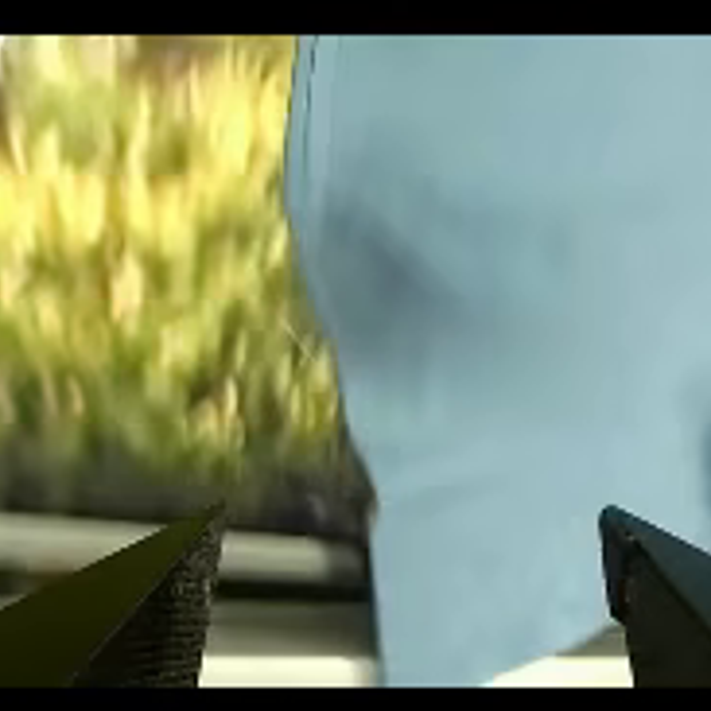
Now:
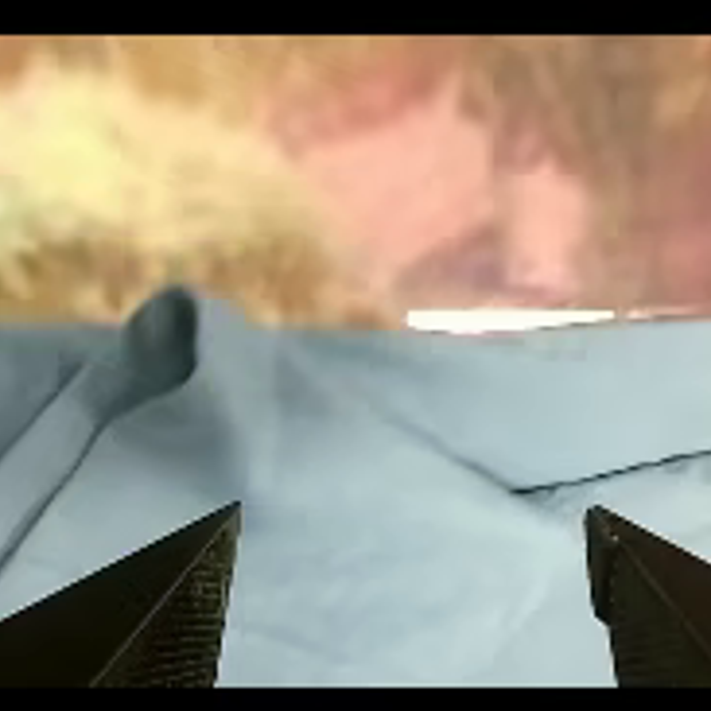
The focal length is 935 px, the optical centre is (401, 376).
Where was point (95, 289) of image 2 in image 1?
out of view
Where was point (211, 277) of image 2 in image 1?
out of view
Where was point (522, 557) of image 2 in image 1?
out of view
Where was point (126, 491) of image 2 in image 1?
out of view
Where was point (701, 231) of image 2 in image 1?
out of view
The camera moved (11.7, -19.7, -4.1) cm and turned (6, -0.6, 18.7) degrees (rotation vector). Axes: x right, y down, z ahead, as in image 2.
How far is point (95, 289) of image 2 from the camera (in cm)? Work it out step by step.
Same point in image 1: out of view, so can't triangulate
Depth ≈ 25.0 cm
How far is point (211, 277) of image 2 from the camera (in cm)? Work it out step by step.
Same point in image 1: out of view, so can't triangulate
Depth ≈ 26.7 cm
